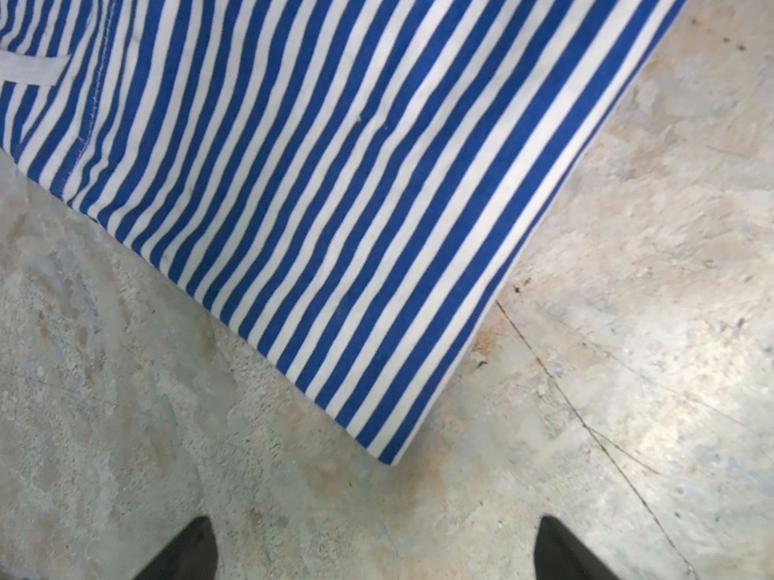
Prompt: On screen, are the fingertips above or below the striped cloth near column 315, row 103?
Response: below

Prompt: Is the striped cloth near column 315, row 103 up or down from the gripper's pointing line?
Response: up

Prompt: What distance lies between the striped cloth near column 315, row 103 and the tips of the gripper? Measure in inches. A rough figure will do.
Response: 5 in

